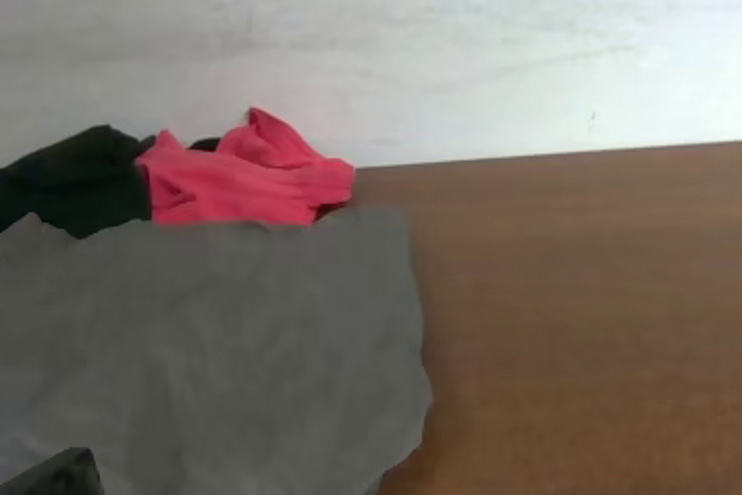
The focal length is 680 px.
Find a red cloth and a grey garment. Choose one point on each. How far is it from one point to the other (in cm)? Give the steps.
Red cloth: pixel (265, 181), depth ≈ 54.1 cm
Grey garment: pixel (200, 348), depth ≈ 34.3 cm
Difference across the image ≈ 10.4 cm
Depth difference = 54.1 − 34.3 = 19.8 cm
Distance = √(difference across the image² + depth difference²) = √(10.4² + 19.8²) = 22.4 cm
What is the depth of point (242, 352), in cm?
34.5
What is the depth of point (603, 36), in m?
0.58
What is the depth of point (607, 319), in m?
0.41
